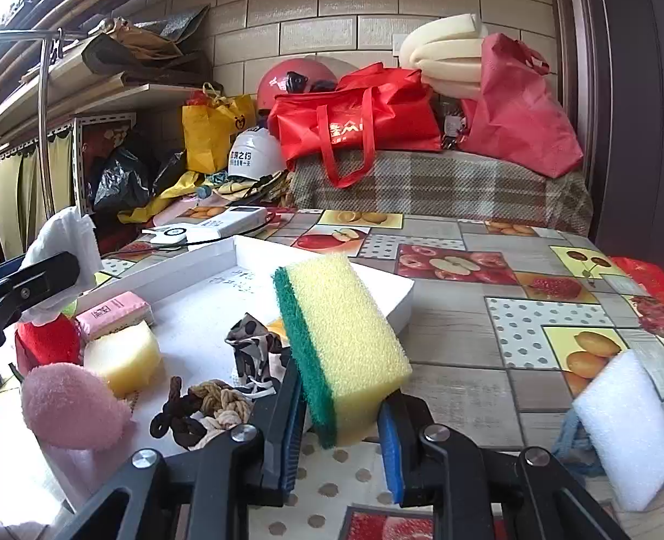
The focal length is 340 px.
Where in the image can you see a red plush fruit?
[49,339]

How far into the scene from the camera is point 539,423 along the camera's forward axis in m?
0.182

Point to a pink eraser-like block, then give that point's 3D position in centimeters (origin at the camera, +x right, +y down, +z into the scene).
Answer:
(114, 309), at (-20.3, 3.5, 26.5)

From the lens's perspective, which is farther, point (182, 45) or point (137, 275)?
point (182, 45)

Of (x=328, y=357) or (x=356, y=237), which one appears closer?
(x=328, y=357)

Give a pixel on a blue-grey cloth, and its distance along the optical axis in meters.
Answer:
(574, 440), 0.135 meters

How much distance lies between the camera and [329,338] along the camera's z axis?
0.096 meters

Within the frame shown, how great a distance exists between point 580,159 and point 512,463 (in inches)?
28.95

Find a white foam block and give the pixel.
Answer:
(626,431)

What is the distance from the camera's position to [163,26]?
0.778m

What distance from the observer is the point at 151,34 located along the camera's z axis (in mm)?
729

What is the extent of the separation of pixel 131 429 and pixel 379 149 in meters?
0.709

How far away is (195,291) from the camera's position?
360 mm

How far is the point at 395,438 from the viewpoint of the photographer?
0.250 feet

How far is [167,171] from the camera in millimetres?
936

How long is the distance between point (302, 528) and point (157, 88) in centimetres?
98.7

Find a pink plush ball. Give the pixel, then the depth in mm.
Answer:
(71,407), 132 mm

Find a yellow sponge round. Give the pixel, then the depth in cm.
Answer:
[125, 355], 20.8 cm

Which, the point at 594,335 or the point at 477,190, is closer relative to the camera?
the point at 594,335

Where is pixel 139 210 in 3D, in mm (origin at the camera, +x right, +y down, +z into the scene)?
(-679, -214, 1034)

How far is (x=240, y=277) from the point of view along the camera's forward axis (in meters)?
0.394

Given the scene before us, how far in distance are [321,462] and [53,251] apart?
189 millimetres

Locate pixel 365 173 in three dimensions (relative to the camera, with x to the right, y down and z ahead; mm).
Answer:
(72, -212, 712)
